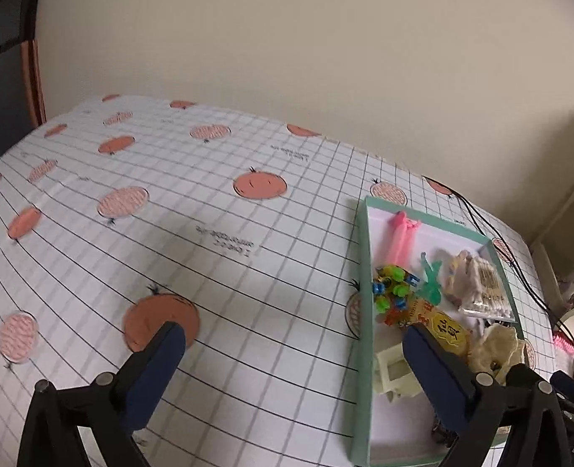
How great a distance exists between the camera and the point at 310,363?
0.649 feet

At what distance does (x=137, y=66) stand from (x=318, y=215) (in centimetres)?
61.7

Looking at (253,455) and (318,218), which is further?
(318,218)

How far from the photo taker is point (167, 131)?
0.42 metres

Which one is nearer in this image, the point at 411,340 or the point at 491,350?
the point at 411,340

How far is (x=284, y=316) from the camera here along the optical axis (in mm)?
226

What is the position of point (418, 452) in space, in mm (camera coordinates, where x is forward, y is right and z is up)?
(143, 117, -192)

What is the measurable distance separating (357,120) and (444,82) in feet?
0.61

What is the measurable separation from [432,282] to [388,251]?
2.67 inches

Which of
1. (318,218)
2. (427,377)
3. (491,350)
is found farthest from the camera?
(318,218)

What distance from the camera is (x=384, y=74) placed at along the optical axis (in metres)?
0.38

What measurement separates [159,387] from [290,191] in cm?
30.4

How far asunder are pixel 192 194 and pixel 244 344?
0.20m

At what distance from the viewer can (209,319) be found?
211 mm

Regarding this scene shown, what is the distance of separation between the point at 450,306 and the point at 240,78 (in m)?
0.54

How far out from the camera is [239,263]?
25.8 centimetres

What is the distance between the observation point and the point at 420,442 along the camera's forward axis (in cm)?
15.1

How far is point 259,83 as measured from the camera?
1.481 ft

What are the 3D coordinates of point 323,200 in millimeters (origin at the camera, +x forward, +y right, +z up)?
(347, 49, 45)

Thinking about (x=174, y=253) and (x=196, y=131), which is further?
(x=196, y=131)

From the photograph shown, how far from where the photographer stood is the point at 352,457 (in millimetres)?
140

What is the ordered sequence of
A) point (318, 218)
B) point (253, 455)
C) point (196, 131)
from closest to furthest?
point (253, 455), point (318, 218), point (196, 131)

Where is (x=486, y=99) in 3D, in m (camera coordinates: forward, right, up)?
(0.310, 0.351, 0.248)
